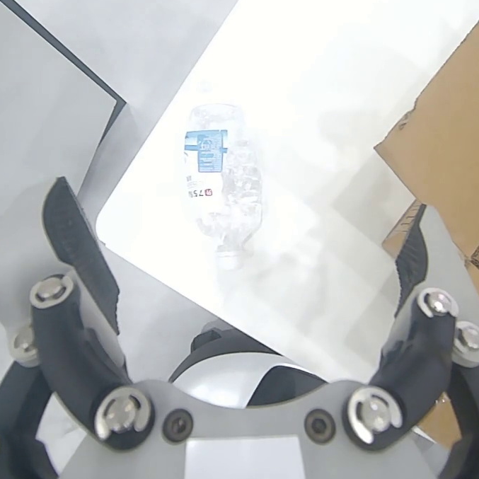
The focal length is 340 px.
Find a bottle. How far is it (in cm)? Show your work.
Position in the image: (219, 157)
Endpoints: (186, 189), (260, 182)
Size in the image = √((260 - 186)² + (189 - 182)²) = 74 px
True size ≈ 7.8 cm
Depth = focal length × true size / size in the image = 340 × 7.8 / 74 = 35.8 cm
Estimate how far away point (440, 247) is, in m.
0.10
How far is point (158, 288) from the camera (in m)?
1.01
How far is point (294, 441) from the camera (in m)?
0.06
